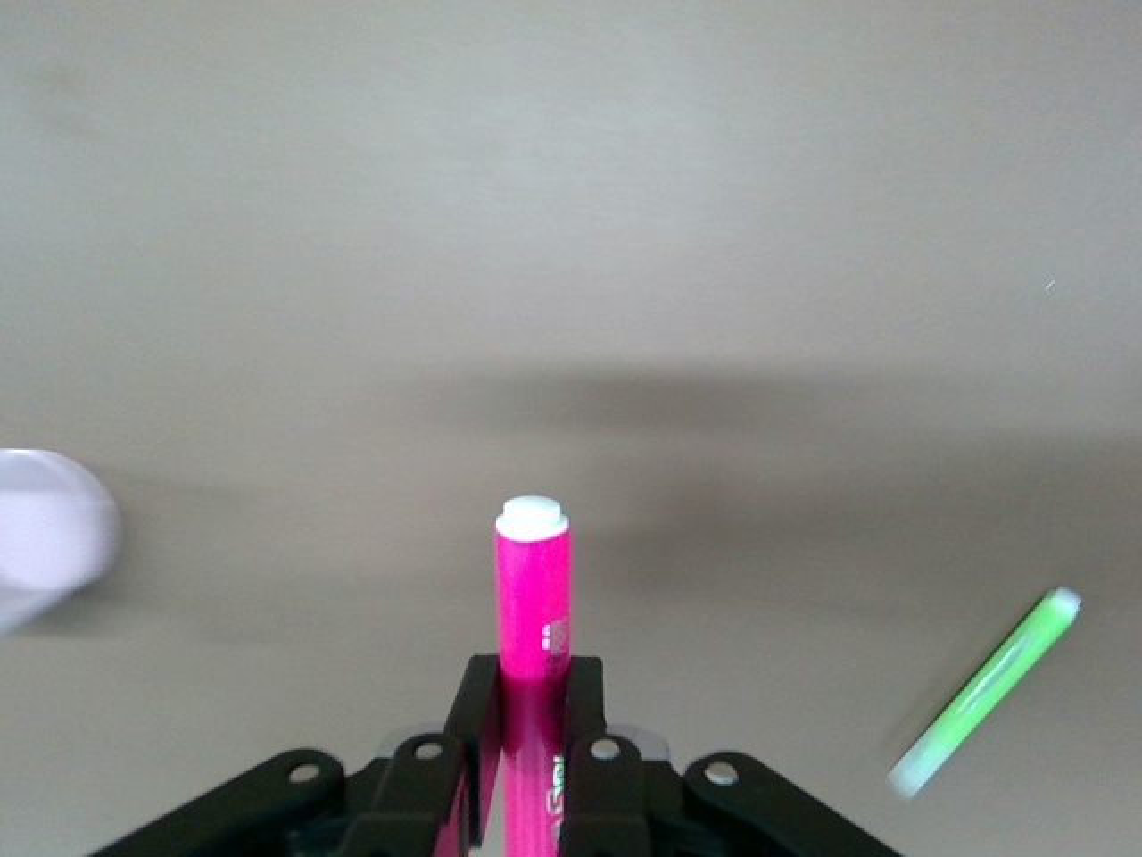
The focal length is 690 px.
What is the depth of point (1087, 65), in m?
0.286
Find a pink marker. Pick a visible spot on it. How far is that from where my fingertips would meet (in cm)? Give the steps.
Where the fingertips would meet: at (533, 697), depth: about 16.4 cm
Pink marker: at (532, 534), depth: about 13.9 cm
Forward = object depth - fingertip depth = 13.9 - 16.4 = -2.5 cm
Right of the fingertips: about 0.1 cm
Down from the fingertips: about -4.2 cm
Straight-line distance = sqrt(forward^2 + right^2 + down^2) = sqrt((-2.5)^2 + 0.1^2 + (-4.2)^2) = 4.9 cm
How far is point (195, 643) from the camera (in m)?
0.392
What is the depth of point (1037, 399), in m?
0.322
